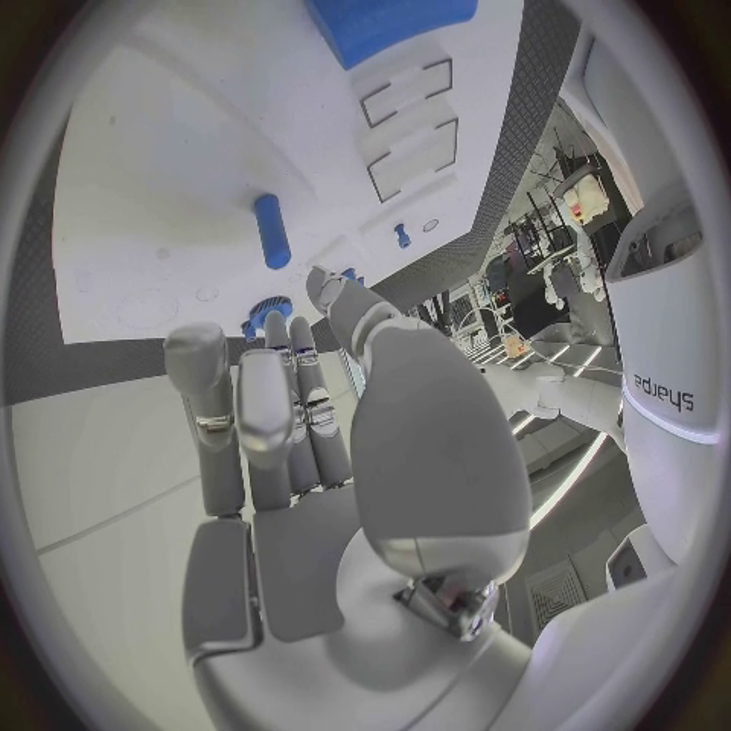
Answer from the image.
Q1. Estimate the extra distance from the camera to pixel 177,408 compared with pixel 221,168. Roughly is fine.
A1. 583 millimetres farther.

